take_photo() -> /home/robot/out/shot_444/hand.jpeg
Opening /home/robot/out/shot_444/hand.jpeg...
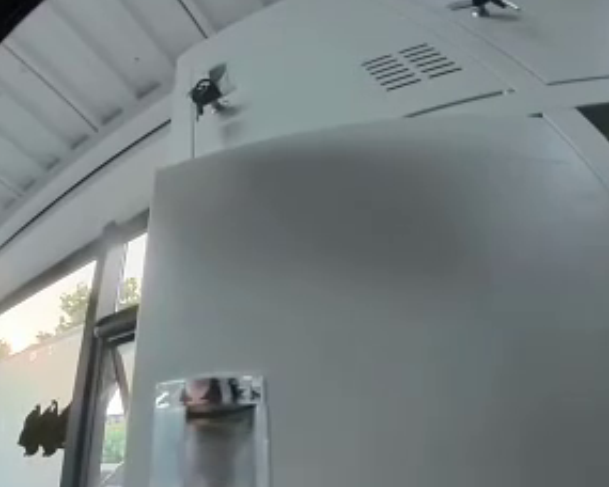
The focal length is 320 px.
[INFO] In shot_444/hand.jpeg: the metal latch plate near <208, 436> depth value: 3.9 inches
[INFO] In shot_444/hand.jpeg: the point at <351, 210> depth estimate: 6.5 inches
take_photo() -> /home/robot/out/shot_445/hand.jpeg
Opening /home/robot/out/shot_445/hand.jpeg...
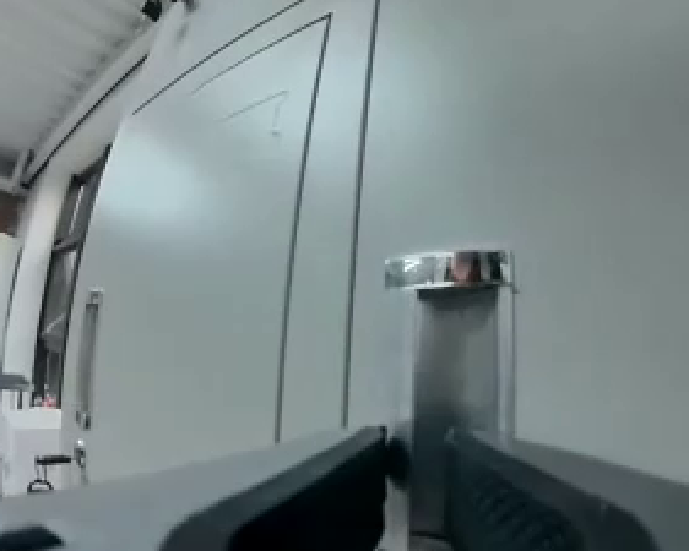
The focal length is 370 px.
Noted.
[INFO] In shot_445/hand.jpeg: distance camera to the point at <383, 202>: 5.1 inches
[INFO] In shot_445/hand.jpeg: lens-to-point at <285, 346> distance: 5.7 inches
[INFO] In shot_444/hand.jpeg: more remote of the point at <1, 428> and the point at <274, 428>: The point at <1, 428>
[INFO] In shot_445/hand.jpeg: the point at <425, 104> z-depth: 5.1 inches
